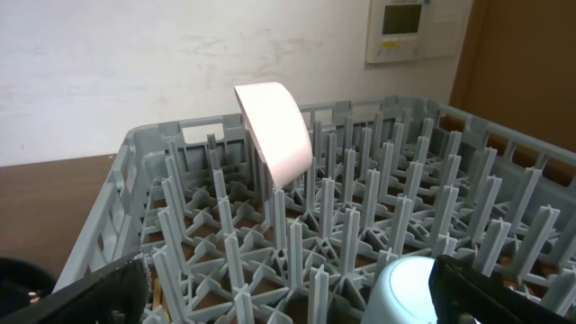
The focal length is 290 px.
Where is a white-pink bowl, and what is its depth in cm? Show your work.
Pixel: (274, 130)
Edges: (263, 83), (290, 182)
Apparent size = √((290 - 263)² + (182 - 83)²) = 103 px
Physical size ≈ 10.2 cm
Distance from the camera = focal length × physical size / apparent size = 290 × 10.2 / 103 = 28.7 cm
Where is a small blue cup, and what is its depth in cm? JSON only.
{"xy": [405, 288], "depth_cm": 17.1}
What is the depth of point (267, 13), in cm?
54.1
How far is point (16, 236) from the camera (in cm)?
37.8
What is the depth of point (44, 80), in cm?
50.5
